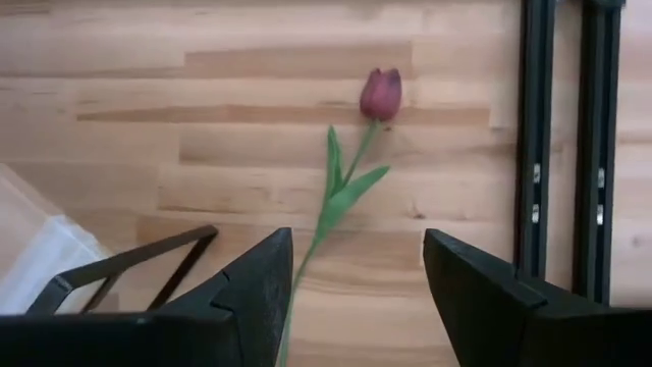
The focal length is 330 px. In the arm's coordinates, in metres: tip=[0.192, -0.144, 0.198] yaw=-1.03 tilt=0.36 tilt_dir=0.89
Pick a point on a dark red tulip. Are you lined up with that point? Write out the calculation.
Dark red tulip: pixel (379, 94)
Spot straight below the gripper: (370, 197)
Offset right in the picture ≈ 0.007 m
Offset up in the picture ≈ 0.093 m
Picture right, in the arm's axes = (cos(yaw), sin(yaw)) = (cos(-1.03), sin(-1.03)) = (0.515, -0.857)
Picture up, in the arm's axes = (-sin(yaw), cos(yaw)) = (0.857, 0.515)
Move = offset right × picture right + offset up × picture up = 0.007 × (0.515, -0.857) + 0.093 × (0.857, 0.515) = (0.083, 0.042) m
New position = tip + move = (0.192, -0.144) + (0.083, 0.042) = (0.275, -0.102) m
Length of the move = √(0.083² + 0.042²) = 0.093 m
Lined up (within 0.02 m)? 0.093 ≥ 0.02, so no
